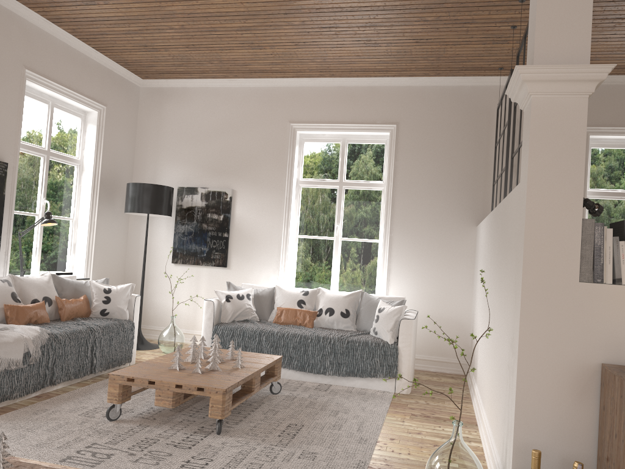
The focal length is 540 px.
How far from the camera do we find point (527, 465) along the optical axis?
91.1 inches

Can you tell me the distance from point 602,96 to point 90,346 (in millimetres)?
5303

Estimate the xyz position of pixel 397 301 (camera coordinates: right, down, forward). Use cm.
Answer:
(78, 62, 499)

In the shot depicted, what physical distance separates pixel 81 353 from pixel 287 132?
323 centimetres

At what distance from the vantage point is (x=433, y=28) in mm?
4563

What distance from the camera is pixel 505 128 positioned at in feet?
15.1

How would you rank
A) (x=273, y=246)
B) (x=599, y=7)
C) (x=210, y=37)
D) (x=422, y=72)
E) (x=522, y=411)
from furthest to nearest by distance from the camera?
1. (x=273, y=246)
2. (x=422, y=72)
3. (x=210, y=37)
4. (x=599, y=7)
5. (x=522, y=411)

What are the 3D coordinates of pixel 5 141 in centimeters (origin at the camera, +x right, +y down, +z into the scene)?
(-264, -79, 465)

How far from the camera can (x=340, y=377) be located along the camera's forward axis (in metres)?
4.72

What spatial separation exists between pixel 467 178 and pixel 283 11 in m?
2.56

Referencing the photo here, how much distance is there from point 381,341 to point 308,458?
72.7 inches

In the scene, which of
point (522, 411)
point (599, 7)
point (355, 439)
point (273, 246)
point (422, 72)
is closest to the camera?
point (522, 411)

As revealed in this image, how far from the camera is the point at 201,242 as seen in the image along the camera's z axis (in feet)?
20.6

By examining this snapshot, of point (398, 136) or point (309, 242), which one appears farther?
point (309, 242)

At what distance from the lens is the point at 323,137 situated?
6.23 meters

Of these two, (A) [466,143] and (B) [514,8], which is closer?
(B) [514,8]

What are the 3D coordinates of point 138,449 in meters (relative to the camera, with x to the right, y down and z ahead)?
(-0.94, 1.16, 2.92)

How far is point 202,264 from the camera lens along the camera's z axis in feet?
20.6

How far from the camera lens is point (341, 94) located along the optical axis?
6.04 metres

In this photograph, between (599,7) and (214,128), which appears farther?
(214,128)

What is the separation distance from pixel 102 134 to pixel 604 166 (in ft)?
17.5

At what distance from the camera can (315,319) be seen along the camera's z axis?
5159 millimetres

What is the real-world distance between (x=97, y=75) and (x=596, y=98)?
17.0ft
